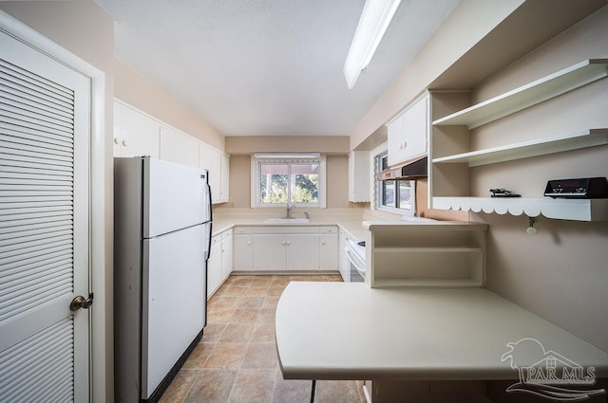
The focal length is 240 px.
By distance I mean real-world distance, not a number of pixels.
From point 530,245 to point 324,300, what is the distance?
1.06 m

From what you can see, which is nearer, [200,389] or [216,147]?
[200,389]

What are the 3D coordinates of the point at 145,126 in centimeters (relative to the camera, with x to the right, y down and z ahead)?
(-136, -64, 208)

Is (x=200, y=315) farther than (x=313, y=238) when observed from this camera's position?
No

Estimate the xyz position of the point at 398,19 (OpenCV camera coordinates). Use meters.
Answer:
(0.53, -1.02, 1.36)

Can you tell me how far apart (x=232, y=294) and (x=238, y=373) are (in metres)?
1.52

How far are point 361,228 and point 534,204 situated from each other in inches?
107

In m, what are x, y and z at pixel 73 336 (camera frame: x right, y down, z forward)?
(-1.15, 0.67, 1.21)

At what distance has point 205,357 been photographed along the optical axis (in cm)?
205

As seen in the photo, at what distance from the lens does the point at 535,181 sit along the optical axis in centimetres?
115

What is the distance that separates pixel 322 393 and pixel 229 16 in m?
2.49

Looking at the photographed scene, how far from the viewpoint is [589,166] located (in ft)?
3.06

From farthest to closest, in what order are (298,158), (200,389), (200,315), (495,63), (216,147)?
(298,158) > (216,147) > (200,315) > (200,389) > (495,63)

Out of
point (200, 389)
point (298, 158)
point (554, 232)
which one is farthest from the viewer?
point (298, 158)

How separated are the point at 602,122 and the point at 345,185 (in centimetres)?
375

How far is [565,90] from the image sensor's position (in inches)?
38.5

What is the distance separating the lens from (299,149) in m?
4.23

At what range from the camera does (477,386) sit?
1.38 m

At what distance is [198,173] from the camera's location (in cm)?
208

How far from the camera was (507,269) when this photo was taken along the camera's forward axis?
1333 mm

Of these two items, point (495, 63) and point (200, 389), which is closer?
point (495, 63)

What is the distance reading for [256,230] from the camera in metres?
4.00

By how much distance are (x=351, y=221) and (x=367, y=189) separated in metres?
0.75
